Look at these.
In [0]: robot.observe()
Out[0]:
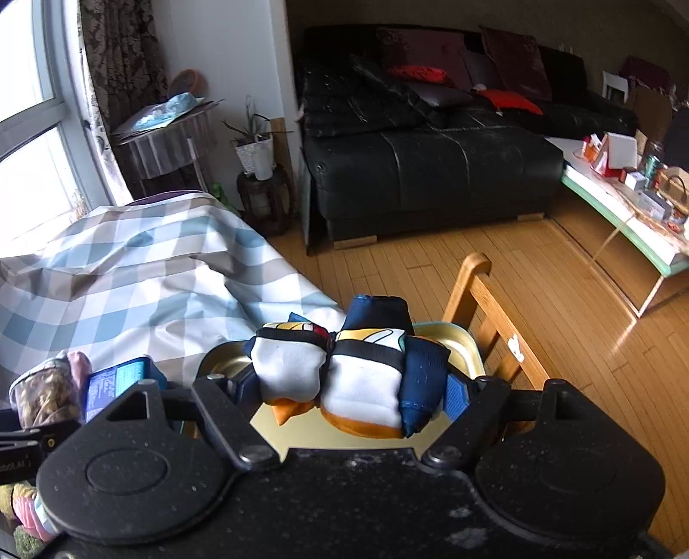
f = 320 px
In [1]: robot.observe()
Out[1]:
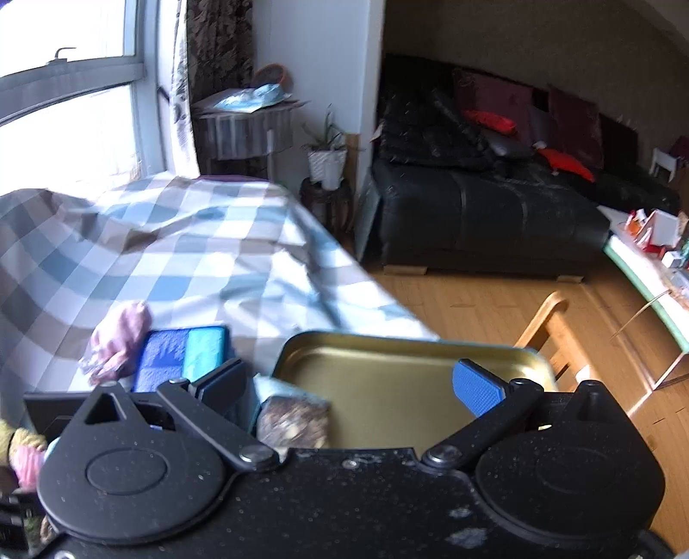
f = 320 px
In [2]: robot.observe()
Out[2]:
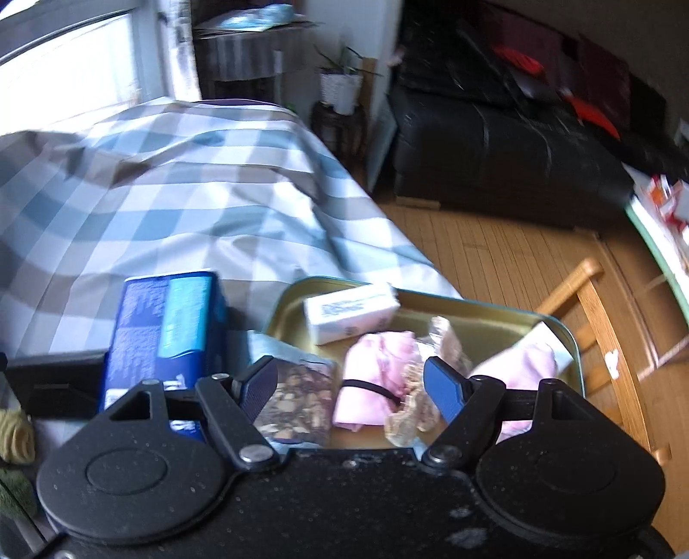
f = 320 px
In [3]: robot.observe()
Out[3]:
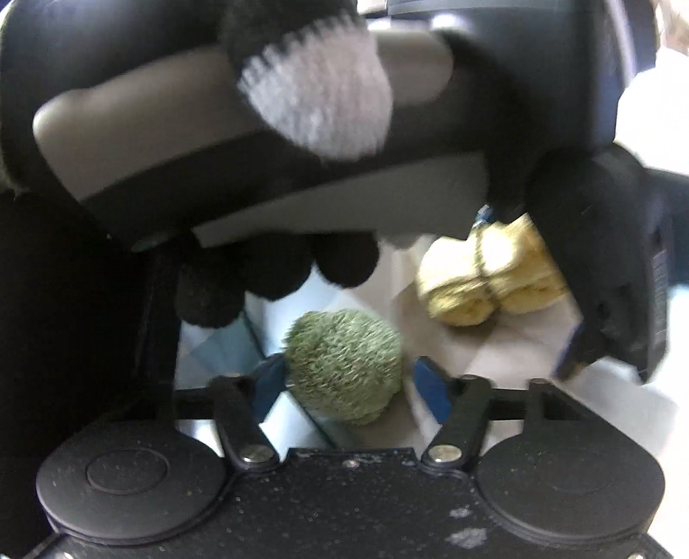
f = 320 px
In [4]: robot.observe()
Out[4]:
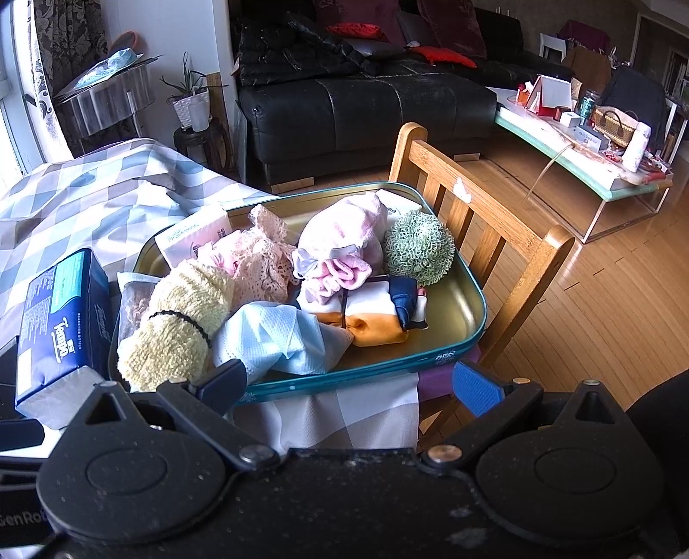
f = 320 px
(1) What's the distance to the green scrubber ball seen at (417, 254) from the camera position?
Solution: 23.5 centimetres
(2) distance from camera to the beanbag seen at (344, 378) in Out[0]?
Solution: 11.3 centimetres
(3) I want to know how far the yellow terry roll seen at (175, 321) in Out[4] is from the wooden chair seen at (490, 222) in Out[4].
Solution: 25.9 centimetres
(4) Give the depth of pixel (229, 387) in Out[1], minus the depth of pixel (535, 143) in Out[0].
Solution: -90.4 centimetres
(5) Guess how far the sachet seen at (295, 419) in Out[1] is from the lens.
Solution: 25.5 centimetres
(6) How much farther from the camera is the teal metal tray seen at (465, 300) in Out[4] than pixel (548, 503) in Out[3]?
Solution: 22.0 centimetres
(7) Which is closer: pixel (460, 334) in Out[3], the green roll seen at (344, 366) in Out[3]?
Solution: the green roll seen at (344, 366) in Out[3]
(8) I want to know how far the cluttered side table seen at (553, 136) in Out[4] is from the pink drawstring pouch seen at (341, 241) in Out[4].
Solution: 114.3 centimetres
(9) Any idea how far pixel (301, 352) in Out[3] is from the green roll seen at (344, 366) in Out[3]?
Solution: 1.9 centimetres
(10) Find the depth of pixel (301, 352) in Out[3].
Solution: 12.6 centimetres
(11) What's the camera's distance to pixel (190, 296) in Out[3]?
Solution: 6.8 centimetres
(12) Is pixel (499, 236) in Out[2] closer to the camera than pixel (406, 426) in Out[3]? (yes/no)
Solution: no
